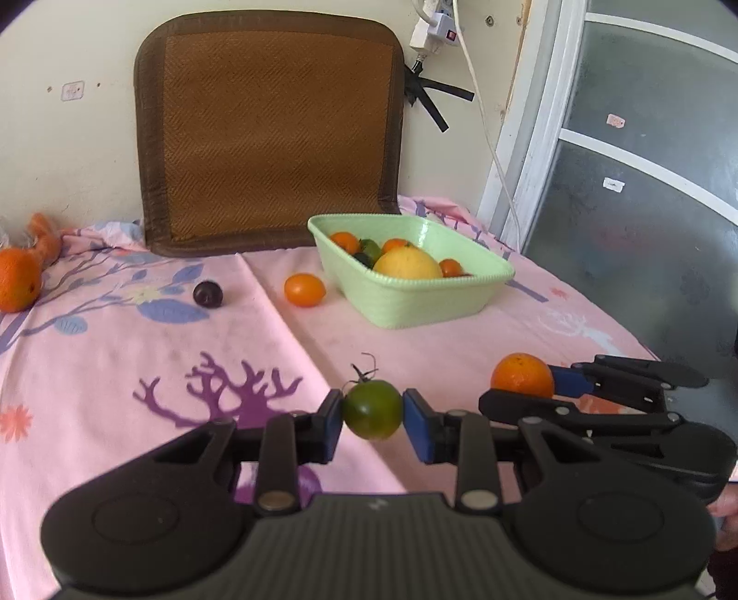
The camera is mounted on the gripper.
Of the point at (250, 435) and the point at (536, 259), which has the smaller depth? The point at (250, 435).
Find the light green basket. Give the pixel, then the depth in m. (443, 296), 0.282 meters
At which pixel can you see a yellow fruit, and how far away, in m? (407, 262), 0.277 meters
How far off is the dark plum from whoever took this picture? About 0.260 meters.
Give the depth of the point at (127, 152) relative to the camera. About 0.319 meters.
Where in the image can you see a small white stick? Not in this picture.
Is there a brown woven mat in view? Yes or no? Yes.
